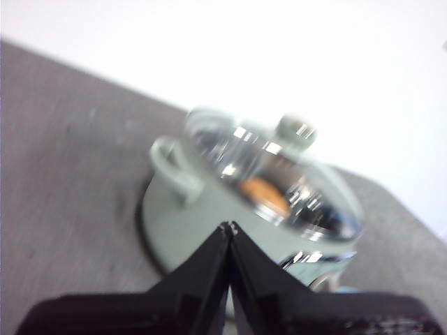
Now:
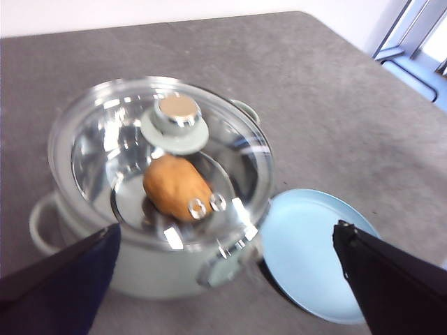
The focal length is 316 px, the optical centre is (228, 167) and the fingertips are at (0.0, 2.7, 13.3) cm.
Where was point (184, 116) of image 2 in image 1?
[306, 126]
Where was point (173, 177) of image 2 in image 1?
[264, 191]
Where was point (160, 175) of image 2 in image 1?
[254, 186]
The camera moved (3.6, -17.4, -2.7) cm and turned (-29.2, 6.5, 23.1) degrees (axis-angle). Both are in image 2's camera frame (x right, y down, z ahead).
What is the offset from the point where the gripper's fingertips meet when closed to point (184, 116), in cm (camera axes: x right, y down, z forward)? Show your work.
Same point in image 1: (306, 126)
Lens distortion: small
Without the rotation = (306, 126) rotated by (29.2, -6.5, -23.1) degrees = (219, -89)
Shift in y = -89 - 116 = -205 px
Pixels from centre = -89 - 167 = -256 px
Depth = (focal length × move down - pixels from centre × move ahead) / shift = (316 × (-17.4) - (-256) × (-2.7)) / (-205) = (-5498.4 - 691.2) / (-205) = -6189.6 / (-205) = 30.2 cm
Right of the camera = (x - centre x) × depth / focal length = (184 - 228) × 30.2 / 316 = -4.2 cm
Down from the camera = (y - centre y) × depth / focal length = (116 - 167) × 30.2 / 316 = -4.9 cm
Offset = (right, down, depth) - fingertips = (-4.2, -4.9, 30.2) - (0.0, 2.7, 13.3) = (-4.2, -7.6, 16.9) cm
Between the fingers? no
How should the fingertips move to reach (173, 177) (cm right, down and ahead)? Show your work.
Same point in image 1: (264, 191)
Lens distortion: small
Without the rotation = (264, 191) rotated by (29.2, -6.5, -23.1) degrees = (202, 15)
Shift in y = 15 - 177 = -162 px
Pixels from centre = 15 - 167 = -152 px
Depth = (focal length × move down - pixels from centre × move ahead) / shift = (316 × (-17.4) - (-152) × (-2.7)) / (-162) = (-5498.4 - 410.4) / (-162) = -5908.8 / (-162) = 36.5 cm
Right of the camera = (x - centre x) × depth / focal length = (173 - 228) × 36.5 / 316 = -6.4 cm
Down from the camera = (y - centre y) × depth / focal length = (177 - 167) × 36.5 / 316 = 1.2 cm
Offset = (right, down, depth) - fingertips = (-6.4, 1.2, 36.5) - (0.0, 2.7, 13.3) = (-6.4, -1.5, 23.2) cm
Between the fingers? no
